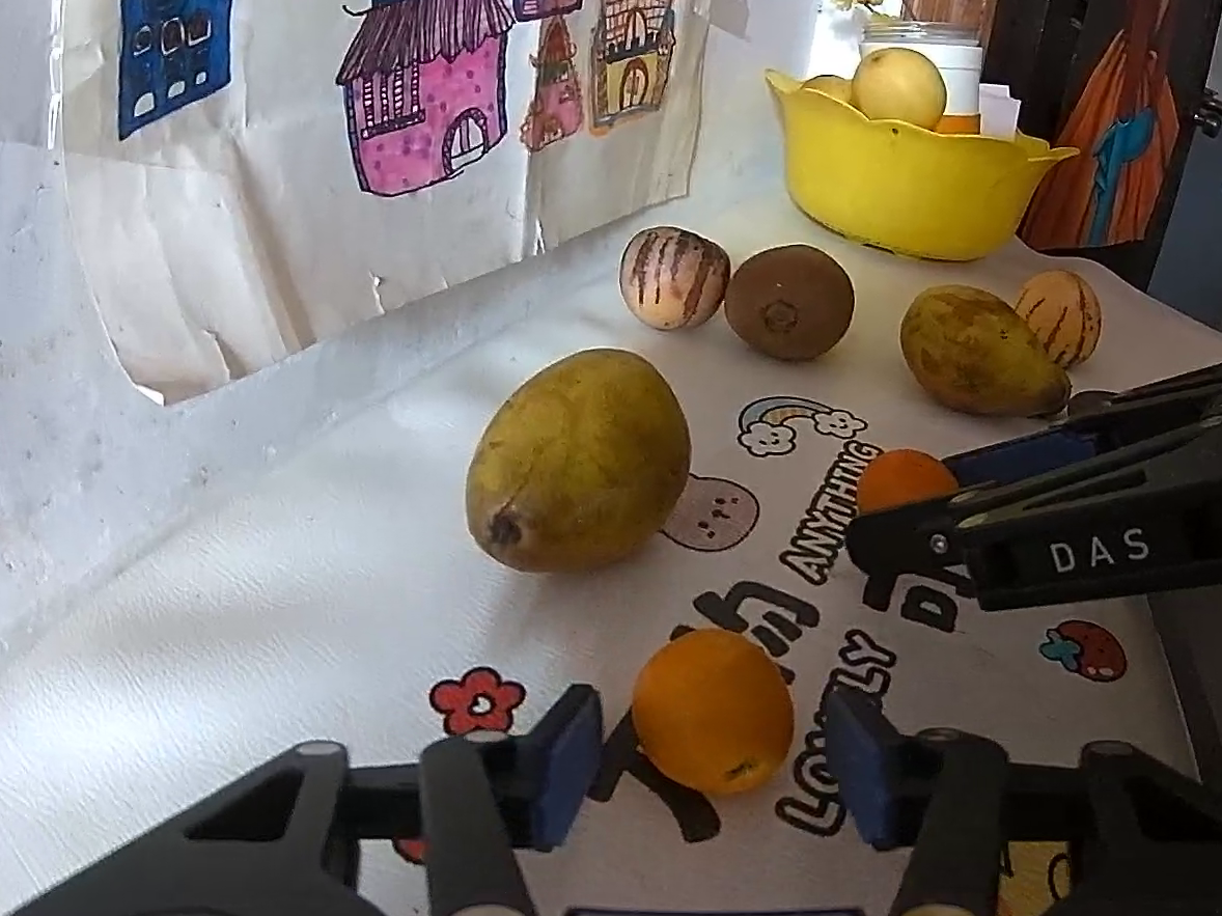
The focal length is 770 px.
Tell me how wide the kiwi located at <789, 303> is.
5.6 cm
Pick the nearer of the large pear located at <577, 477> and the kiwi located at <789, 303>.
The large pear.
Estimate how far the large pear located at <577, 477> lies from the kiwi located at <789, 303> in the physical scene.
Around 16.5 cm.
